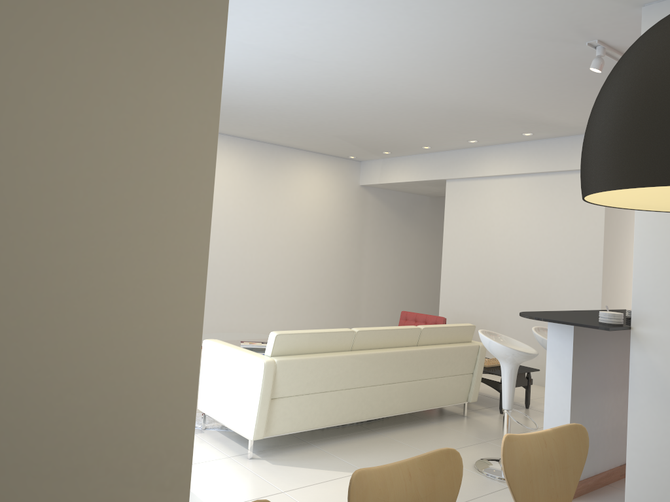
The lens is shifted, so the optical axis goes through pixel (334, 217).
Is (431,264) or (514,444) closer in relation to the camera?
(514,444)

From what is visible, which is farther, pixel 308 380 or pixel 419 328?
pixel 419 328

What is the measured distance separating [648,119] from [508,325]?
282 inches

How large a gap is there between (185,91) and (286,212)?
23.9 feet

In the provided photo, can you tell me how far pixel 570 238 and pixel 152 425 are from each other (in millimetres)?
6383

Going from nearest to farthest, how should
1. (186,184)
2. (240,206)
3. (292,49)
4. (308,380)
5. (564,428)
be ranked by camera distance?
(186,184) < (564,428) < (308,380) < (292,49) < (240,206)

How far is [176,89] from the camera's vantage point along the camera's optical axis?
82.2 inches

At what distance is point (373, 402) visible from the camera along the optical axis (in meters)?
4.87

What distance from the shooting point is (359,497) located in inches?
66.6

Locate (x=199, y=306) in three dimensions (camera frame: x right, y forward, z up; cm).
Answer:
(-50, 214, -33)

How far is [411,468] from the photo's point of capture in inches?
74.9

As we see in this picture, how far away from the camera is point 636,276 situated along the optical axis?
3.47 metres

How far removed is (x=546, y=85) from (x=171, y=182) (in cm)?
427

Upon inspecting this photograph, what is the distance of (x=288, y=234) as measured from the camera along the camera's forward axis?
9.41 metres

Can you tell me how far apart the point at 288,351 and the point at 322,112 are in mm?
3459

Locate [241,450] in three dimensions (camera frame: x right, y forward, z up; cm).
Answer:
(-71, 438, -176)

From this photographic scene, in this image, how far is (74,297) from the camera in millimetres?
1867

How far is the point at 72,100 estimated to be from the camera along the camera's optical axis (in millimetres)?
1867

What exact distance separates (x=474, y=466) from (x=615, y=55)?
332cm

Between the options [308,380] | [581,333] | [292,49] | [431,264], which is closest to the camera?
[581,333]

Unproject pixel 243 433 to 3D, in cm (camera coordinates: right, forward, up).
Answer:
(-67, 423, -158)

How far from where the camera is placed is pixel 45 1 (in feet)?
5.97

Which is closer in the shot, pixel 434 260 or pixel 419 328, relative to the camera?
pixel 419 328
